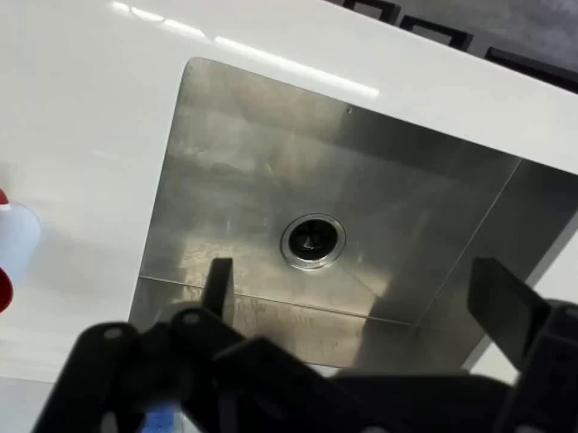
A straight line from the round dark drain at x=313, y=240 to point x=262, y=28 would be 42.3 centimetres long.
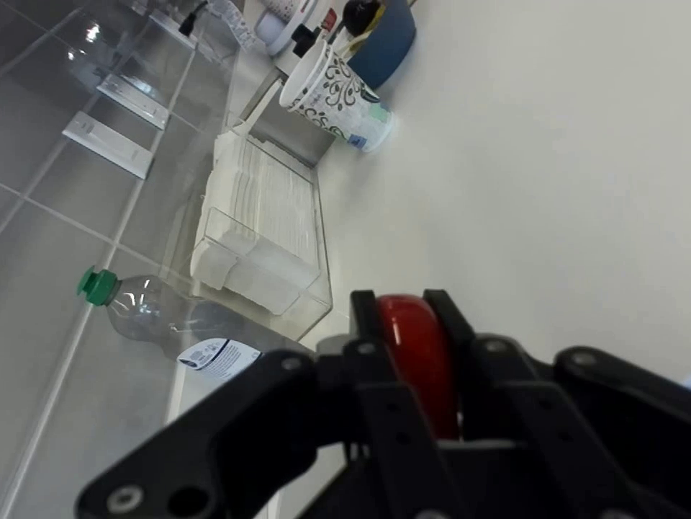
A straight line from point x=423, y=151 to the glossy red handle at x=418, y=354 would be 45.5 centimetres long.
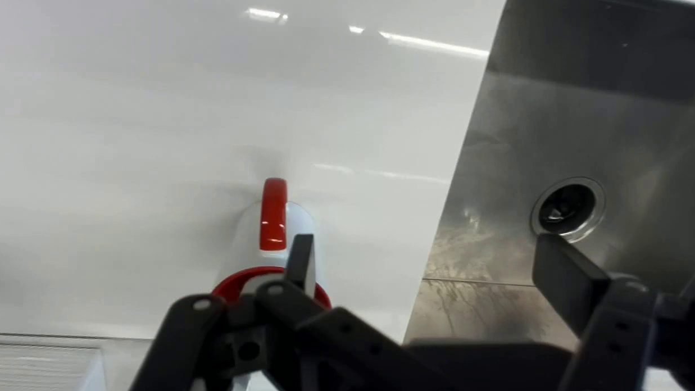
A straight line from point x=594, y=165 to the red handle at x=274, y=215 would be 51.3 centimetres long.
